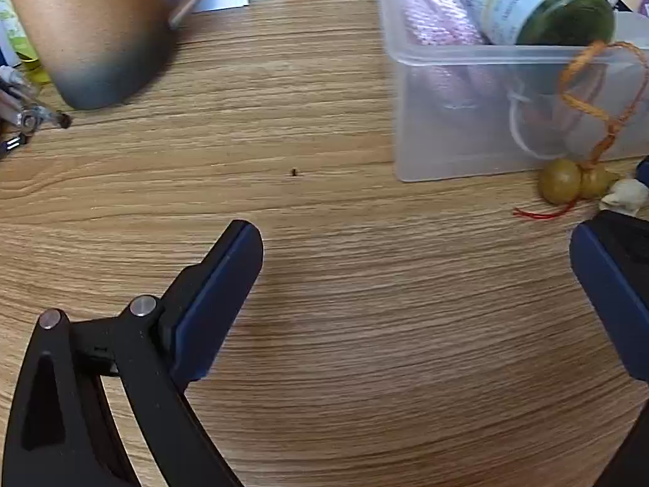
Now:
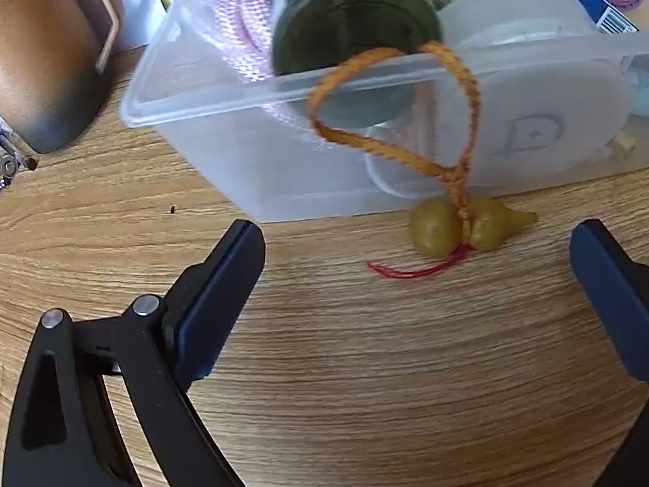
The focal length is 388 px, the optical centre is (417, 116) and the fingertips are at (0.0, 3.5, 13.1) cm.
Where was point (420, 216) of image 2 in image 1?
[553, 171]
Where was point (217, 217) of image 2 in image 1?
[353, 178]
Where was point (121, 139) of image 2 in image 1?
[202, 100]
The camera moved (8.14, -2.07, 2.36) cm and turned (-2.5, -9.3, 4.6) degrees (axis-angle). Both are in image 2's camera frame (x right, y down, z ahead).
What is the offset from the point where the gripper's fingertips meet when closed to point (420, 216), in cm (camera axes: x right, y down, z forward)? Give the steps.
Match in image 1: (553, 171)
Lens distortion: small
With the camera's turn undone = (553, 171) rotated by (2.5, 9.3, -4.6) degrees = (631, 143)
Disparity in x = 631 − 420 = 211 px
Pixels from centre = 631 − 417 = 214 px
Depth = (focal length × move right − pixels from centre × move ahead) ÷ disparity = (388 × 8.14 − 214 × 2.36) ÷ 211 = (3158.32 − 505.04) ÷ 211 = 2653.28 ÷ 211 = 12.6 cm
Right of the camera = (x − centre x) × depth ÷ focal length = (420 − 417) × 12.6 ÷ 388 = 0.1 cm
Down from the camera = (y − centre y) × depth ÷ focal length = (216 − 116) × 12.6 ÷ 388 = 3.2 cm
From the fingertips = (right, down, depth) − fingertips = (0.1, 3.2, 12.6) − (0.0, 3.5, 13.1) = (0.1, -0.3, -0.5) cm
Between the fingers? yes
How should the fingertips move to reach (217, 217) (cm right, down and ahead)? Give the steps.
Match in image 1: (353, 178)
Lens distortion: too large to triangulate
Depth by eye ≈ 13.7 cm
Right of the camera ≈ -8.0 cm
Down from the camera ≈ 4.0 cm
From the fingertips = (right, down, depth) − fingertips = (-8.0, 4.0, 13.7) − (0.0, 3.5, 13.1) = (-8.0, 0.5, 0.6) cm
Between the fingers? no
